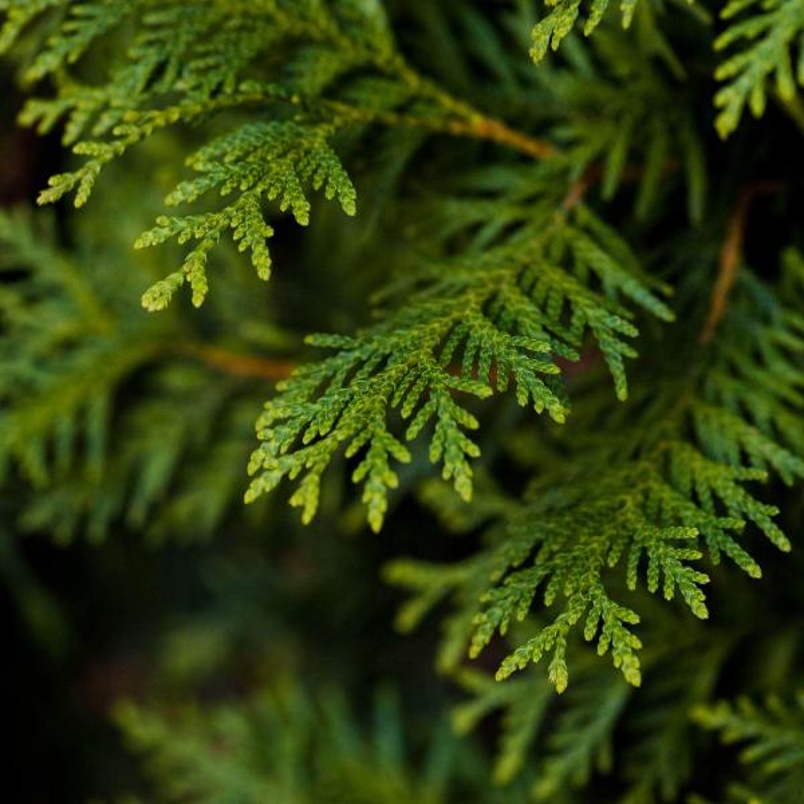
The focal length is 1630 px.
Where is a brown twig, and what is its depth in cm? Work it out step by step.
Location: (732, 255)
Edges: (704, 342), (756, 182)
Apparent size = sqrt((756 - 704)^2 + (342 - 182)^2) = 168 px
Real size ≈ 3.8 cm
Distance = focal length * real size / apparent size = 1630 * 3.8 / 168 = 36.9 cm
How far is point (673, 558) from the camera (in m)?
0.292
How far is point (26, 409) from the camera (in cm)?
43.4
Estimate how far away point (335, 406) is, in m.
0.297
